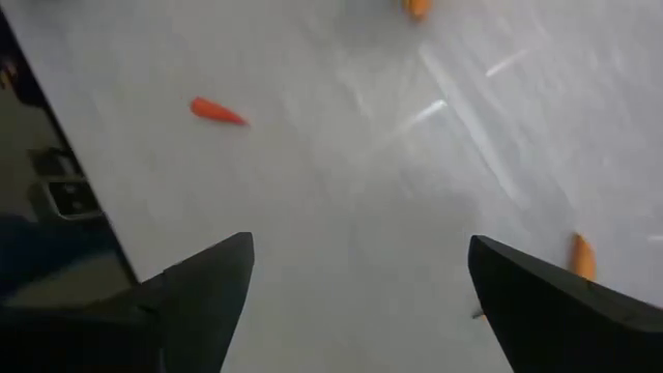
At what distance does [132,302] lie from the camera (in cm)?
6.1

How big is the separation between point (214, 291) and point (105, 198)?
0.337 metres

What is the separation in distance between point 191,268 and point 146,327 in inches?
0.86

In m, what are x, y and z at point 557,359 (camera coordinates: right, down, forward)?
(0.048, 0.036, 0.071)

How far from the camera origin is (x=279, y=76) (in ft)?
0.980

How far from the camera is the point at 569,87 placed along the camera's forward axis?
0.805 ft

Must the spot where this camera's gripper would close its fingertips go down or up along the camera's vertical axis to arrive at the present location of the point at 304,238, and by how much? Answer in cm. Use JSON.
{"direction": "down", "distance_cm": 2.6}

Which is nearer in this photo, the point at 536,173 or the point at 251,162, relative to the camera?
the point at 536,173

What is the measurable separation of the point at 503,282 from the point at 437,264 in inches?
7.50

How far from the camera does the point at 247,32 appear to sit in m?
0.305

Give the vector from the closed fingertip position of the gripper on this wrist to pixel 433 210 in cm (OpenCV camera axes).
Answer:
(7.1, 0.0, 16.1)

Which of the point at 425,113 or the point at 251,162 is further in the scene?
the point at 251,162

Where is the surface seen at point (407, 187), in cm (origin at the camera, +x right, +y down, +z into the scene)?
(6.1, -0.1, 27.5)

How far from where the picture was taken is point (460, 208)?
265mm

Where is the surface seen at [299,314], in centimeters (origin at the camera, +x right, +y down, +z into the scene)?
(-2.9, 11.3, 29.8)

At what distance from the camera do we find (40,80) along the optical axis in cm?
36.2

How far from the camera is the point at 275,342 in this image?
30.4 cm

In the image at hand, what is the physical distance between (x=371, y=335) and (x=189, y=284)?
24.7 centimetres

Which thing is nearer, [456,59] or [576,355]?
[576,355]

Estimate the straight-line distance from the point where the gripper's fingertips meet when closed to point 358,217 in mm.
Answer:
176

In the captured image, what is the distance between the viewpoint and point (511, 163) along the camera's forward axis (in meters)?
0.256

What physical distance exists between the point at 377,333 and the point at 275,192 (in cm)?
15.0

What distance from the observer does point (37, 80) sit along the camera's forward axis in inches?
14.31

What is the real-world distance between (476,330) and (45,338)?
0.939 ft

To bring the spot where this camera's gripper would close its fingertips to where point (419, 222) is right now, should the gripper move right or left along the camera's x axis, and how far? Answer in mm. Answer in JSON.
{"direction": "right", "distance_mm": 60}
